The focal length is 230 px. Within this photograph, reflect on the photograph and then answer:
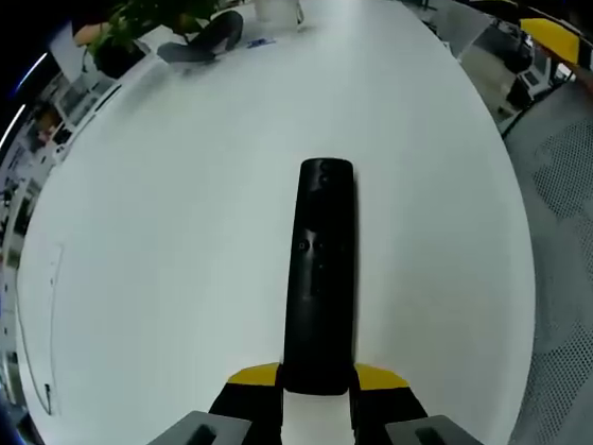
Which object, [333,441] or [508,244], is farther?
[508,244]

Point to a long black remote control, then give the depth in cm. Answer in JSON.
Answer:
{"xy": [320, 277], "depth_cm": 11.7}

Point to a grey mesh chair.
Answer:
(591,256)

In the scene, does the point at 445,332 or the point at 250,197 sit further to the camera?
the point at 250,197

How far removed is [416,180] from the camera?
16.1 cm

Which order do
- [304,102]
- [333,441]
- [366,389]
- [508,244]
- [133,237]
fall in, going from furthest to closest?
1. [304,102]
2. [133,237]
3. [508,244]
4. [333,441]
5. [366,389]

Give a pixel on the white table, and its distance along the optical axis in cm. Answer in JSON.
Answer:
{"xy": [160, 245], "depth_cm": 17.0}

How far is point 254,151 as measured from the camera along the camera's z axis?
0.19 metres

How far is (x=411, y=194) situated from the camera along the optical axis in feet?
0.51

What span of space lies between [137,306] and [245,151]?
0.17 metres

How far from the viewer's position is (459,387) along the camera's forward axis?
0.09 meters

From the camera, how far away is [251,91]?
0.792 ft

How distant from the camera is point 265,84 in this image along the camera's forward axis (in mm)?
245

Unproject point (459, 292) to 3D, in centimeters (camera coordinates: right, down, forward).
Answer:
(11.4, 4.6, 12.1)

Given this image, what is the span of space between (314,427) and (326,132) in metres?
0.23

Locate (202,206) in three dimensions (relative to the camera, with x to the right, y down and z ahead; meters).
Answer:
(-0.080, -0.015, 0.178)

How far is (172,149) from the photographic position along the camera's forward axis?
0.722 feet

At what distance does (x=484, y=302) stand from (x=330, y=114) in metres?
0.21

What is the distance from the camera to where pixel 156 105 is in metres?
0.29

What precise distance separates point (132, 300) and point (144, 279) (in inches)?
1.00
